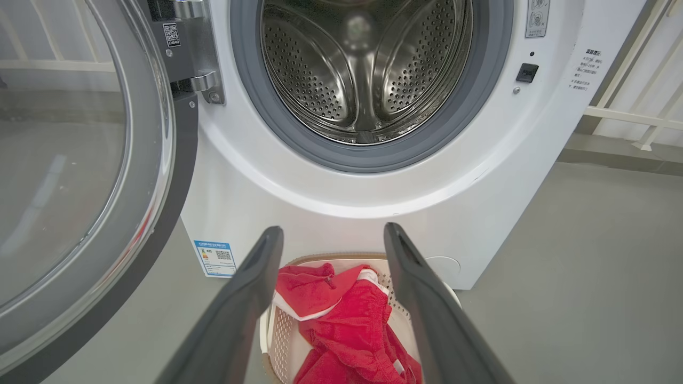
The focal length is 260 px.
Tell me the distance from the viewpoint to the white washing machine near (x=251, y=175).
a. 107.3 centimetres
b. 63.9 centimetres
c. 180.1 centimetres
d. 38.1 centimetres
d
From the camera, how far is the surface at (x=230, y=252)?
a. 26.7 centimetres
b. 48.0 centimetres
b
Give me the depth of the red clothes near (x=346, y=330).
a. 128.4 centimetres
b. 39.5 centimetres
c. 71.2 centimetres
b
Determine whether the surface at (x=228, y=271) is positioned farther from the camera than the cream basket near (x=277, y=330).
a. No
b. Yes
b
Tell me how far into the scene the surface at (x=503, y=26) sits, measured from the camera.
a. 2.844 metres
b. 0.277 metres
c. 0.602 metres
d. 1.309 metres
b
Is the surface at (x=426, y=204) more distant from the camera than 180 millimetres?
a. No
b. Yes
b
